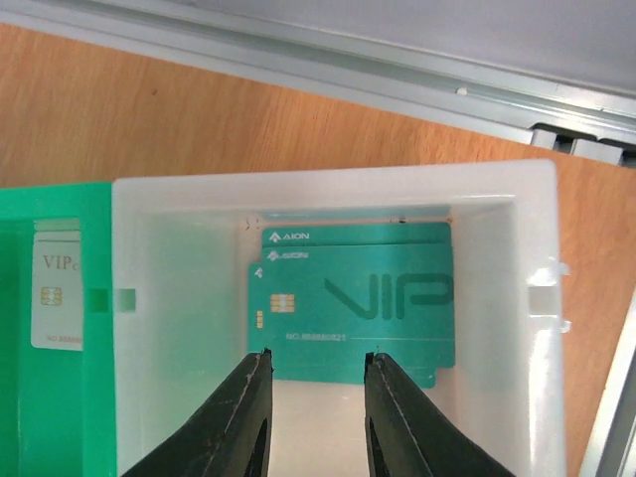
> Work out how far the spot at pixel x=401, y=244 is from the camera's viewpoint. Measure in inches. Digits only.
6.8
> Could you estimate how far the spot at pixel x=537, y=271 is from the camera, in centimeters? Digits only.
9.5
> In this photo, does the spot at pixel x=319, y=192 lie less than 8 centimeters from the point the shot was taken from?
no
